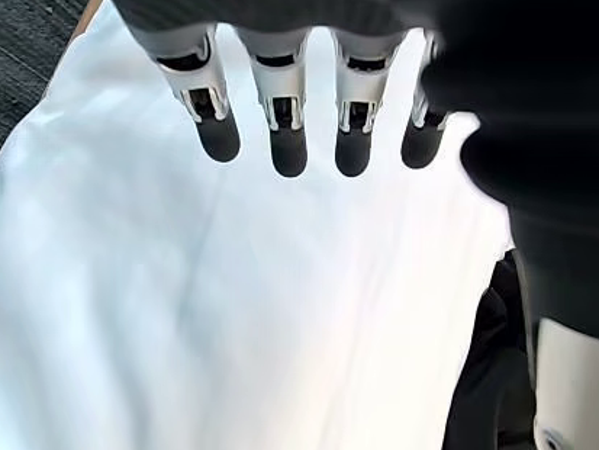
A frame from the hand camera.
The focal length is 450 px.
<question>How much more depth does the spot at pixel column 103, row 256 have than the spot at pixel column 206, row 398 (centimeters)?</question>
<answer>Around 3.7 cm, I think.</answer>
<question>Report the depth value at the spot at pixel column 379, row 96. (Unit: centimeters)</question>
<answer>Depth: 15.6 cm.</answer>
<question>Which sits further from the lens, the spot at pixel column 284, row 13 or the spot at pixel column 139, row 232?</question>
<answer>The spot at pixel column 139, row 232 lies farther out.</answer>
